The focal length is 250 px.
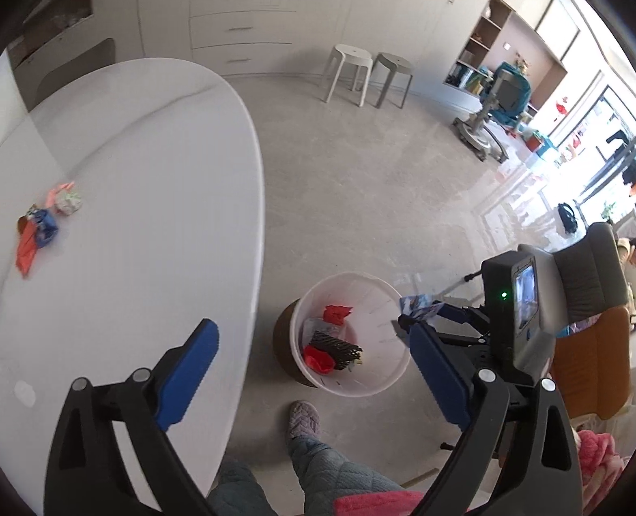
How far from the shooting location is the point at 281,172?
123.4cm

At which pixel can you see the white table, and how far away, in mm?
(136, 197), 243 mm

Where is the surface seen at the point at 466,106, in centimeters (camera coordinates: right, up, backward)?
(173.7, 175.6, -212.5)

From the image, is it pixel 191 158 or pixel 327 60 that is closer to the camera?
pixel 191 158

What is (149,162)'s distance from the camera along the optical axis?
0.267m

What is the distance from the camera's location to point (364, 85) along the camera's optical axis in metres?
1.511

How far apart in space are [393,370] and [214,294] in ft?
1.277

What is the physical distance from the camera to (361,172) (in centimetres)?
134.6

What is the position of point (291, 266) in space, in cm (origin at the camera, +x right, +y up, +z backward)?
(-10.9, -3.4, -103.8)

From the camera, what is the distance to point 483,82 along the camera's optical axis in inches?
70.24

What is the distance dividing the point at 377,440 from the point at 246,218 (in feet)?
3.319

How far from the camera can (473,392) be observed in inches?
2.54

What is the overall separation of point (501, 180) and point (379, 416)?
219.1cm

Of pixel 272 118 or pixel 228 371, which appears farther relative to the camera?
pixel 272 118

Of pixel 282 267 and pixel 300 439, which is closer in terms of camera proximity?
pixel 300 439

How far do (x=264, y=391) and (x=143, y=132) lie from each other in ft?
2.865

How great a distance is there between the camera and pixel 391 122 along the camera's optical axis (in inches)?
65.42

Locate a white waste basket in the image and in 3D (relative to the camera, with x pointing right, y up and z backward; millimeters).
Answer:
(393, 369), at (154, -227, -454)

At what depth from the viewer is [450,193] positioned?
146.3 centimetres
